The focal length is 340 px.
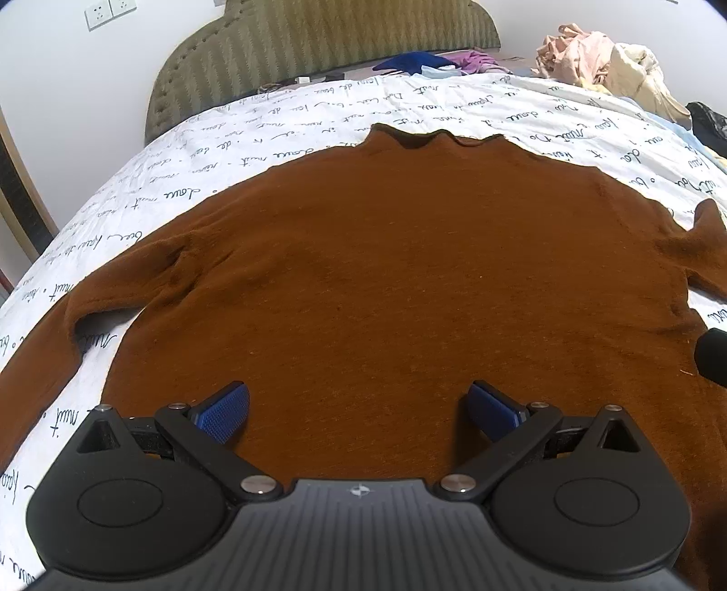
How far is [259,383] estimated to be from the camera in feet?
0.55

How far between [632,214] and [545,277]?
144 millimetres

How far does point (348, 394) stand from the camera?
0.16 meters

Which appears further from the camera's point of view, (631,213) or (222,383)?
(631,213)

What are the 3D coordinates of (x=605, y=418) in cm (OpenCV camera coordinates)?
(7.2, 3.4, 7.6)

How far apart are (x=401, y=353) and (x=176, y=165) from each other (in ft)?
1.39

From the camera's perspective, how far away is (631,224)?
0.21m

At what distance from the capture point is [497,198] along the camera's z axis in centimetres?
24.8

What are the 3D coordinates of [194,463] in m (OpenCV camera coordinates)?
(-0.039, 0.038, 0.067)

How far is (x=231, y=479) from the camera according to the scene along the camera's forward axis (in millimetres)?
61

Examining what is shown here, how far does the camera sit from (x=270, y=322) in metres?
0.19

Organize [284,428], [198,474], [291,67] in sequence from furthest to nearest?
[291,67] > [284,428] > [198,474]

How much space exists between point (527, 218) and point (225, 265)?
0.22 m

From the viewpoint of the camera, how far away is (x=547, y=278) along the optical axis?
185mm

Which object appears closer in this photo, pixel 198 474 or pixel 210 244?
pixel 198 474

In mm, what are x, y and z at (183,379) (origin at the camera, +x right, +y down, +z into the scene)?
(-99, 44, 170)

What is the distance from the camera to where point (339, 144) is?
0.38 meters

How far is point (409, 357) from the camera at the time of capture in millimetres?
171

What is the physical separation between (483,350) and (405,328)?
0.04 m

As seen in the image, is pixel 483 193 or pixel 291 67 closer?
pixel 483 193

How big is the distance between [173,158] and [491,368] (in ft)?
1.65

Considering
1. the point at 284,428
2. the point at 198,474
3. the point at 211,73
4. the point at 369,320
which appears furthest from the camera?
the point at 211,73

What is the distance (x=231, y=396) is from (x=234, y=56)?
1.27 meters
